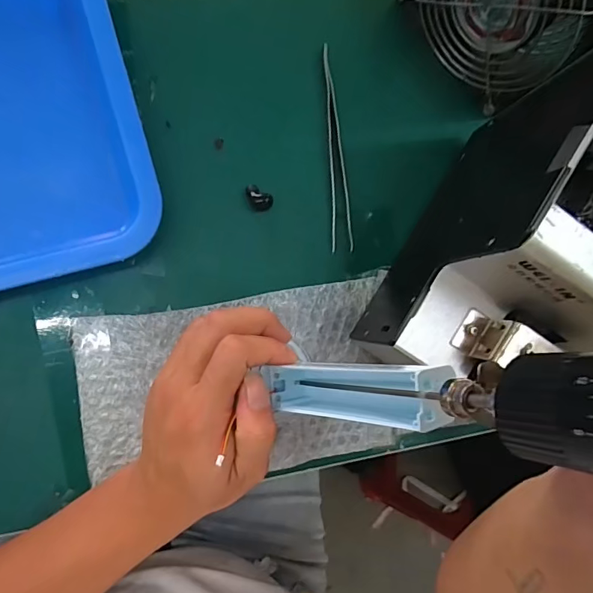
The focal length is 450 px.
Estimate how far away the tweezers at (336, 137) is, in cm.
32.0
